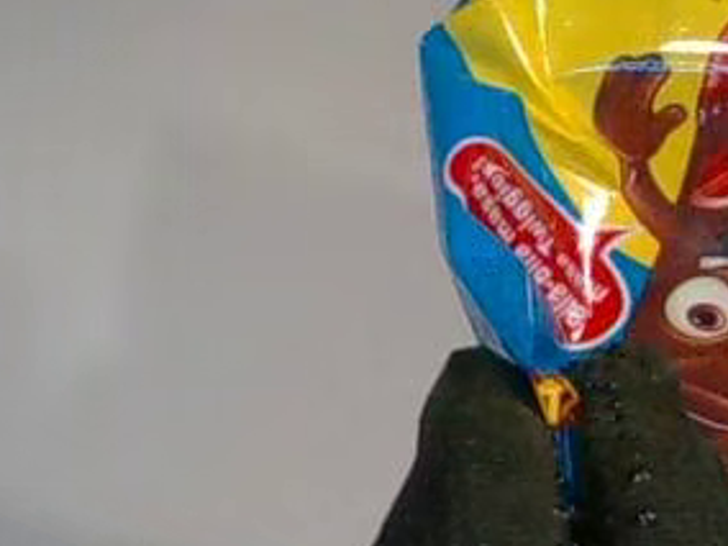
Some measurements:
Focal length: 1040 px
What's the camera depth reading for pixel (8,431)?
Pixel (8,431) sits about 9.4 inches away.
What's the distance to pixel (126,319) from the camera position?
Around 10.8 inches.
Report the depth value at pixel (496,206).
It's 4.2 inches away.
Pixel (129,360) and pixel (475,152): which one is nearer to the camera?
Pixel (475,152) is nearer the lens.
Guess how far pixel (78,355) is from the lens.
Somewhere near 10.4 inches.
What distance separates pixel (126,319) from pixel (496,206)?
It comes to 7.3 inches.
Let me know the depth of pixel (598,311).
Approximately 4.1 inches.
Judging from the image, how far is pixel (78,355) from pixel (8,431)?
My estimate is 1.2 inches.
